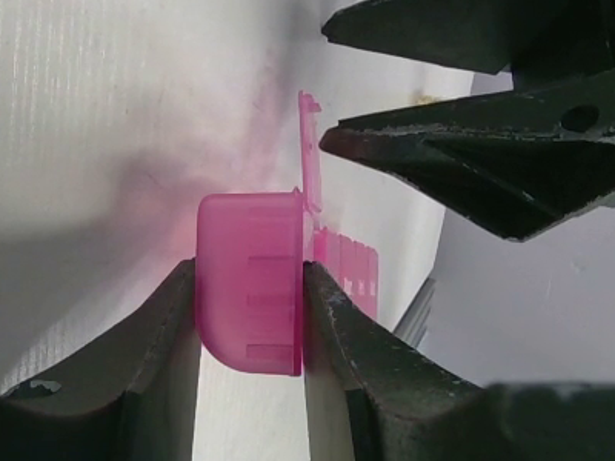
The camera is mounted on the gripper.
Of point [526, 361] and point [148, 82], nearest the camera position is point [148, 82].
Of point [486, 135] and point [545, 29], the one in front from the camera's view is point [486, 135].
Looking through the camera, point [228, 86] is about 167 millimetres away.
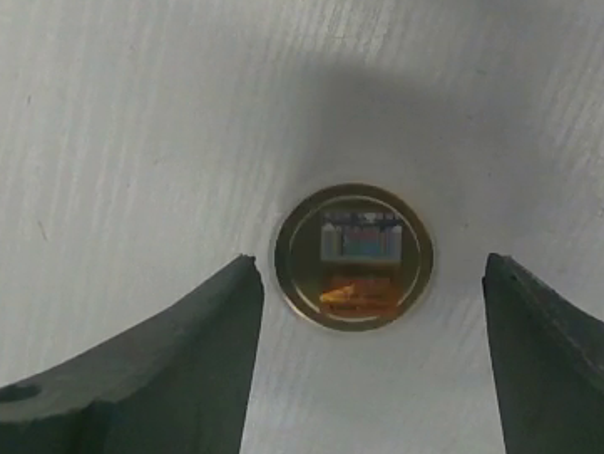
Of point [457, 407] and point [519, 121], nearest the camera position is point [519, 121].
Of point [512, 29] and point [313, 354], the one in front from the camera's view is point [512, 29].
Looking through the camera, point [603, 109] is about 143 millimetres away.
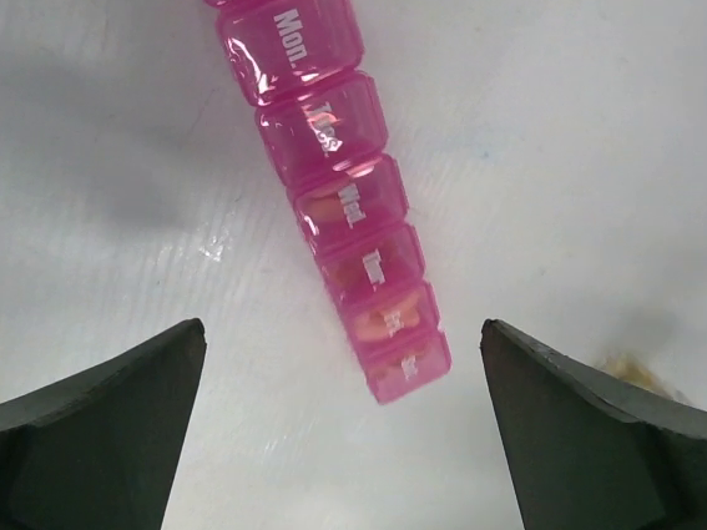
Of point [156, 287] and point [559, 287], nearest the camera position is point [156, 287].
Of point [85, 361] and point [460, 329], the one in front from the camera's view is point [85, 361].
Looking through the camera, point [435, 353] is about 209 millimetres away.
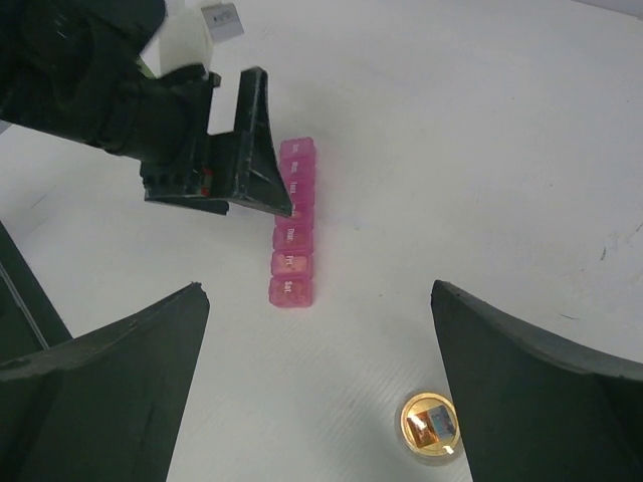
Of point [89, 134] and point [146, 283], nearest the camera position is point [89, 134].
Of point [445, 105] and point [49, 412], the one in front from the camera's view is point [49, 412].
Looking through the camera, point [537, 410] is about 77 millimetres away.
